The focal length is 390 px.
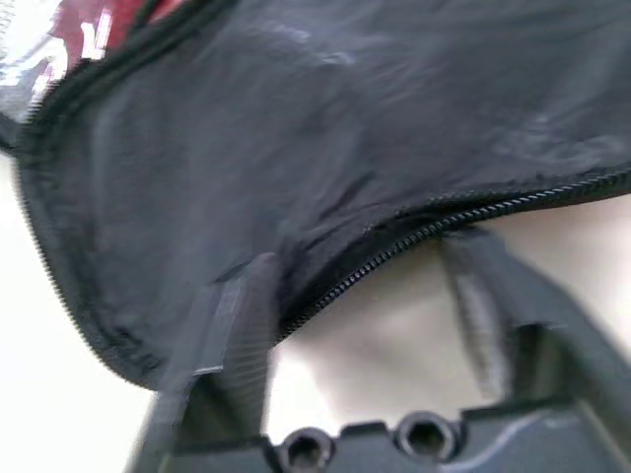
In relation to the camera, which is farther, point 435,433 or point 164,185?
point 164,185

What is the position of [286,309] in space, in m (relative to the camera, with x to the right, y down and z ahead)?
(-0.006, 0.019, 0.101)

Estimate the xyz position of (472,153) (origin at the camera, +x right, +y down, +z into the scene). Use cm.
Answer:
(4.4, -2.3, 10.5)

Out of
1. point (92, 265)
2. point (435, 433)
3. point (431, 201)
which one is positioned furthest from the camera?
point (92, 265)

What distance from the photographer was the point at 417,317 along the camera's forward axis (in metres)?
0.101

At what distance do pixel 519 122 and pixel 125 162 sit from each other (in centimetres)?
13.1

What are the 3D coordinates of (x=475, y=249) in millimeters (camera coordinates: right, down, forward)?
(34, 3, 80)

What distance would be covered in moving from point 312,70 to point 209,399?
10.9cm

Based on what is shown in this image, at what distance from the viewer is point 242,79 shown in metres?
0.141

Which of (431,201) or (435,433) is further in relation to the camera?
(431,201)

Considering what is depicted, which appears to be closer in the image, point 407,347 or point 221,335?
point 221,335

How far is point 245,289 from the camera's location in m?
0.082

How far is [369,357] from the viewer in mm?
102

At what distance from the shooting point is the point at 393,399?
0.098 metres

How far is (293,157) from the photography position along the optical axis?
0.125 metres

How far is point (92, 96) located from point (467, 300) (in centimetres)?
15.1

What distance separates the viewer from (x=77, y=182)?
0.142 metres

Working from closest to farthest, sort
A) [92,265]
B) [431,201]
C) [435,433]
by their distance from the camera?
[435,433] < [431,201] < [92,265]

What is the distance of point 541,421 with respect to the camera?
52 mm

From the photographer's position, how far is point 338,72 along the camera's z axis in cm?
12.7

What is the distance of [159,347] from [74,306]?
0.032 metres

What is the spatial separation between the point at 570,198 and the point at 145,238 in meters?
0.126

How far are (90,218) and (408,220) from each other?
110 mm
